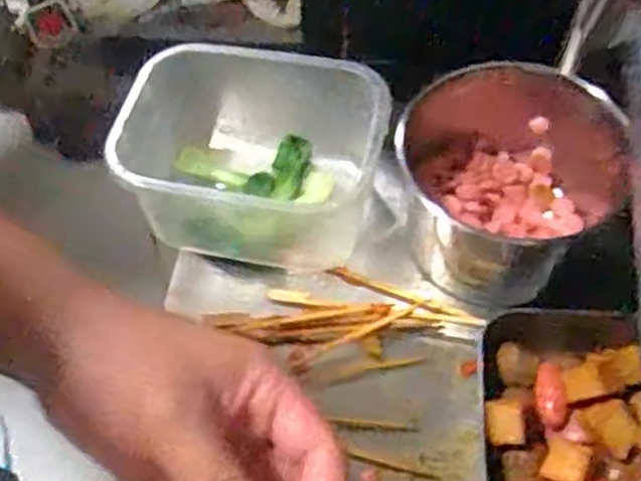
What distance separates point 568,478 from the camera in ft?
1.65

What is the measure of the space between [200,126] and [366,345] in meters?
0.24

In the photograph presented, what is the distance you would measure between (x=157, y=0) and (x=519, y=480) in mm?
1357

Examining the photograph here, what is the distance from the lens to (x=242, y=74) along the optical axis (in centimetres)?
63.0

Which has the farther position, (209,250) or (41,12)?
(41,12)

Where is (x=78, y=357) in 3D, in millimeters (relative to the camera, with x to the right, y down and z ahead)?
(-91, 44, 297)

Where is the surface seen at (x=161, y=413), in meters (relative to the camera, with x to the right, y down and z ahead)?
(-0.056, 0.061, 0.280)

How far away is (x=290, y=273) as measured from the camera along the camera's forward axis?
2.010 ft

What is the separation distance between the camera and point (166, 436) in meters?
0.28

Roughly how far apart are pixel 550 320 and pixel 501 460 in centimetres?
9.8

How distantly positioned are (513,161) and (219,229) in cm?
24.1

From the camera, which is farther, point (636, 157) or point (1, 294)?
point (636, 157)

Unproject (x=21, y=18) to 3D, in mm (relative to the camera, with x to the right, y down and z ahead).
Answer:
(-567, -421, 1492)

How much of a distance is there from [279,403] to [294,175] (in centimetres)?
37.4

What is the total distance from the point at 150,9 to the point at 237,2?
18.0cm

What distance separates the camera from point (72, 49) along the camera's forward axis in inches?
59.60

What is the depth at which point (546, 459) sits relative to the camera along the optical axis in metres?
0.51

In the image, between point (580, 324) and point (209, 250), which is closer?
point (580, 324)

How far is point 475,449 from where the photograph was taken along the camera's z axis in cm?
53.8

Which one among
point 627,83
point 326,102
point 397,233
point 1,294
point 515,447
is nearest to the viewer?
point 1,294

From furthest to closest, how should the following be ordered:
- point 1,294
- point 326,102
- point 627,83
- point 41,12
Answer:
point 41,12 > point 326,102 > point 627,83 > point 1,294

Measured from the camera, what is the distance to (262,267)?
61.4cm

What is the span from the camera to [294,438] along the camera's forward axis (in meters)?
0.30
